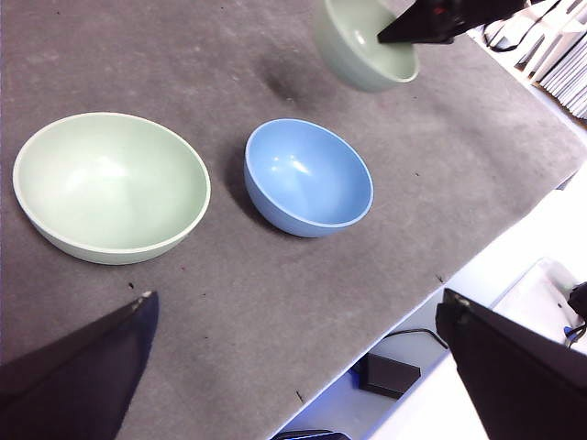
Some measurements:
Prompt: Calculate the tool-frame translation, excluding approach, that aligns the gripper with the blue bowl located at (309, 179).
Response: 0.011 m to the right and 0.050 m down

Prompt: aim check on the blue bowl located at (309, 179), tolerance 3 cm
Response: nope

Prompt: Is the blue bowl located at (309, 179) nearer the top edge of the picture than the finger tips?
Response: yep

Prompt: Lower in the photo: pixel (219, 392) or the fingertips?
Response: pixel (219, 392)

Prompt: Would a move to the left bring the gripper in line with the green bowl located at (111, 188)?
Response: yep

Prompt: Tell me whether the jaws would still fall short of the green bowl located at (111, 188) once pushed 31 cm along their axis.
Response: nope

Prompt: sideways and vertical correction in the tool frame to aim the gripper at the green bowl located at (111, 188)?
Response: 0.168 m to the left and 0.032 m down

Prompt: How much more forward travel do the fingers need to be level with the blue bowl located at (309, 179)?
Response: 0.345 m

